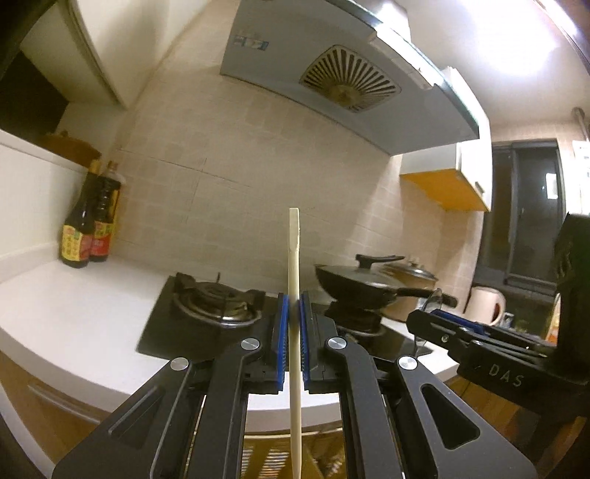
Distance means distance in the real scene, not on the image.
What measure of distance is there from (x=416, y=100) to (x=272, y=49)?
50.4 centimetres

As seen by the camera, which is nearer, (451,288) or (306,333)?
(306,333)

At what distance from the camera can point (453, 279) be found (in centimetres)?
113.2

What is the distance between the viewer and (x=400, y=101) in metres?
0.614

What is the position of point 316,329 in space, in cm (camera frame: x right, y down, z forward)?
(0.9, 3.5, 8.9)

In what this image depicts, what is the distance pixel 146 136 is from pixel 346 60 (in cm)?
70.4

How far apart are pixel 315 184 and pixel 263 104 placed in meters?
0.384

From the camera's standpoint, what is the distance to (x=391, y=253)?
1.084m

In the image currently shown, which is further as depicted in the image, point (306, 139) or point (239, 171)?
point (306, 139)

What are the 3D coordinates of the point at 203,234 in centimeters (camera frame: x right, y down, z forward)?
(-31.1, -3.5, 72.8)

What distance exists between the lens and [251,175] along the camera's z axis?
0.770 metres

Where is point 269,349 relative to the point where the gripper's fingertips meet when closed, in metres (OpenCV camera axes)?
(-0.009, 0.004, -0.054)

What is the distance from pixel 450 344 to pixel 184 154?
0.822 meters

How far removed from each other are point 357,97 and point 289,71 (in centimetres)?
26.2

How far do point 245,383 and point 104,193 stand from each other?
680mm

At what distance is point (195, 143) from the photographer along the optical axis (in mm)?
677

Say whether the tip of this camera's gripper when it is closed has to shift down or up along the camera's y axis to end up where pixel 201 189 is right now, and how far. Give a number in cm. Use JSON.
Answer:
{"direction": "up", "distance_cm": 22.2}

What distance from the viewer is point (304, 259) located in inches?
35.10

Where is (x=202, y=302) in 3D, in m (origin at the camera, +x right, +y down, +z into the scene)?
(-0.203, 0.128, 0.462)

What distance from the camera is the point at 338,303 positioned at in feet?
2.175

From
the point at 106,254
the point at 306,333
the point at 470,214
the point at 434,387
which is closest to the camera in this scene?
the point at 434,387

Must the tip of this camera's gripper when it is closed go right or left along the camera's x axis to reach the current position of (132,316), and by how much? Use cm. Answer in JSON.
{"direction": "left", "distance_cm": 29.4}

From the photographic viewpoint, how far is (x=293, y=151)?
2.691 ft

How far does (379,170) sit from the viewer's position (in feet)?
3.275

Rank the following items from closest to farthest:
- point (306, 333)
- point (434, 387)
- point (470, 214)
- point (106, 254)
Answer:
point (434, 387)
point (306, 333)
point (106, 254)
point (470, 214)

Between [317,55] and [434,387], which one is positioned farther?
[317,55]

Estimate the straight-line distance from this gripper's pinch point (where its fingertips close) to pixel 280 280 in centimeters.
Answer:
73.8
